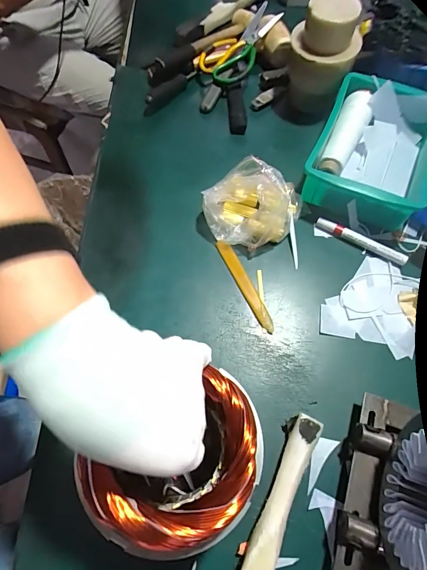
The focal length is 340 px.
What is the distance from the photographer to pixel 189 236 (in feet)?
1.81

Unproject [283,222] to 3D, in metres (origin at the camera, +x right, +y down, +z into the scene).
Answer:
(0.106, -0.092, 0.513)

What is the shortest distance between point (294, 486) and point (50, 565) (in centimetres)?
27.8

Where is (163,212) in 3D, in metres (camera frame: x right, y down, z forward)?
(-0.085, -0.122, 0.580)

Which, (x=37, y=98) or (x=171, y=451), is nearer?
(x=171, y=451)

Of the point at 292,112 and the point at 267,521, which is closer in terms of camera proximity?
the point at 267,521

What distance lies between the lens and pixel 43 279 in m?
0.18

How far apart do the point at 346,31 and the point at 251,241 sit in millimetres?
344

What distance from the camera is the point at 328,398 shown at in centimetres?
42.9

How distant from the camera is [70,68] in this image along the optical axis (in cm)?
90.8

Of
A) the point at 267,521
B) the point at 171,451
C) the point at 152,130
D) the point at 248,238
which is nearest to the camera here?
the point at 171,451

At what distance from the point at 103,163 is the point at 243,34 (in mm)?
348

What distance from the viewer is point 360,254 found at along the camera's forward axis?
0.52m

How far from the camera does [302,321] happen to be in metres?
0.48

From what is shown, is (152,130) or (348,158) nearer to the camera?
(348,158)

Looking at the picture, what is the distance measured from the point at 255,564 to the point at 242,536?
3.5 centimetres

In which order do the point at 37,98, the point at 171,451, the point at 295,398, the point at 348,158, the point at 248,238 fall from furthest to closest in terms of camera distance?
the point at 37,98
the point at 348,158
the point at 248,238
the point at 295,398
the point at 171,451

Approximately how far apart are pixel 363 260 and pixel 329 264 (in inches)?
2.00

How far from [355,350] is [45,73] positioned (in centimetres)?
99.5

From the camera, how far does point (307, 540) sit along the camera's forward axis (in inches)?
14.29

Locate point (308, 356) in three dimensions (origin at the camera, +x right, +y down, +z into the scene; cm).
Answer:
(12.8, 9.7, 45.5)

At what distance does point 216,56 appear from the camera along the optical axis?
65.2 cm

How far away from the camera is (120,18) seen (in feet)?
3.24
